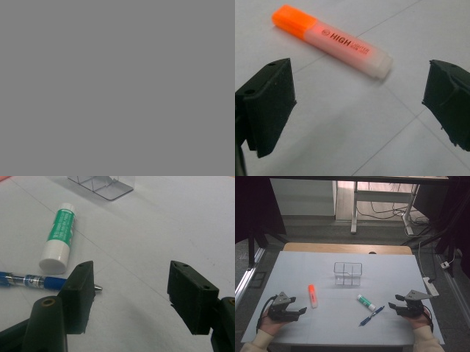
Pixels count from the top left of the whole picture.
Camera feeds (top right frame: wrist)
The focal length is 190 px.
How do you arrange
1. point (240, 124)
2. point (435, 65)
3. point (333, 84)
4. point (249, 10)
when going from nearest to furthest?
1. point (240, 124)
2. point (435, 65)
3. point (333, 84)
4. point (249, 10)

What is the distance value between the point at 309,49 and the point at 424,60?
109 millimetres

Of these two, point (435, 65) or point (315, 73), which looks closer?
point (435, 65)

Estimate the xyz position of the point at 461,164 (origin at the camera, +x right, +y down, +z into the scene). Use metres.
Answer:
(0.078, 0.055, 0.137)

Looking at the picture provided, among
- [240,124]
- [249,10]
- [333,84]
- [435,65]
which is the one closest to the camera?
[240,124]

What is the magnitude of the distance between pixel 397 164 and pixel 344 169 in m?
0.038

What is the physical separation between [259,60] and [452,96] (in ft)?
0.499

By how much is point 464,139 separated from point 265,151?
84mm

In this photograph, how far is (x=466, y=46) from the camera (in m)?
0.194

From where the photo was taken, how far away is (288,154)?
0.426 feet

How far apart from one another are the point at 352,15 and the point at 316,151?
14.4cm

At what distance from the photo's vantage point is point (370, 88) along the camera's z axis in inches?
6.36

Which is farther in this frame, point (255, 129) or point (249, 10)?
point (249, 10)

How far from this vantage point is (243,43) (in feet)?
0.569

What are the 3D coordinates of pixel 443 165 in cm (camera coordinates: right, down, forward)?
(6.4, 5.5, 13.5)

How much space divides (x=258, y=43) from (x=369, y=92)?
113 millimetres

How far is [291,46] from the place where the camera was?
0.177 meters

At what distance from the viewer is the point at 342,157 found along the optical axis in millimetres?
132

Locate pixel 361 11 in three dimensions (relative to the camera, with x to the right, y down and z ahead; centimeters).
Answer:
(1.0, -8.4, 20.8)

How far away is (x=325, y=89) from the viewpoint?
15.7cm

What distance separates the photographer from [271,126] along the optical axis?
8.1 cm

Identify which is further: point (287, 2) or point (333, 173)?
point (287, 2)

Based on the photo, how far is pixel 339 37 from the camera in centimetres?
16.7
